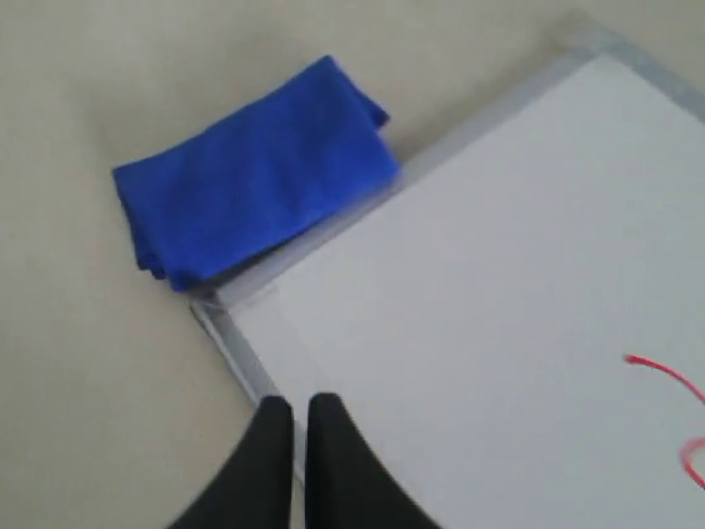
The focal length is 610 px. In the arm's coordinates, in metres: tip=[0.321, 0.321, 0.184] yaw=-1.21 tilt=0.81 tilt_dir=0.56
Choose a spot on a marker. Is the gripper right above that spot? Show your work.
Marker: pixel (695, 390)
Going straight down, the gripper lands at: (372, 511)
Offset right in the picture ≈ 0.148 m
Offset up in the picture ≈ 0.052 m
Picture right, in the arm's axes = (cos(yaw), sin(yaw)) = (cos(-1.21), sin(-1.21)) = (0.353, -0.936)
Picture up, in the arm's axes = (-sin(yaw), cos(yaw)) = (0.936, 0.353)
Move = offset right × picture right + offset up × picture up = 0.148 × (0.353, -0.936) + 0.052 × (0.936, 0.353) = (0.101, -0.120) m
Goal = tip + move = (0.321, 0.321) + (0.101, -0.120) = (0.422, 0.201) m
Length of the move = √(0.101² + (-0.120)²) = 0.157 m
Lined up (within 0.02 m)? 0.157 ≥ 0.02, so no
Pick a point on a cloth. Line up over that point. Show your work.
Cloth: pixel (256, 170)
Going straight down, the gripper lands at: (372, 511)
Offset right in the picture ≈ -0.053 m
Offset up in the picture ≈ 0.170 m
Picture right, in the arm's axes = (cos(yaw), sin(yaw)) = (cos(-1.21), sin(-1.21)) = (0.353, -0.936)
Picture up, in the arm's axes = (-sin(yaw), cos(yaw)) = (0.936, 0.353)
Move = offset right × picture right + offset up × picture up = -0.053 × (0.353, -0.936) + 0.170 × (0.936, 0.353) = (0.140, 0.110) m
Goal = tip + move = (0.321, 0.321) + (0.140, 0.110) = (0.461, 0.431) m
Length of the move = √(0.140² + 0.110²) = 0.178 m
Already lined up (within 0.02 m)? 0.178 ≥ 0.02, so no
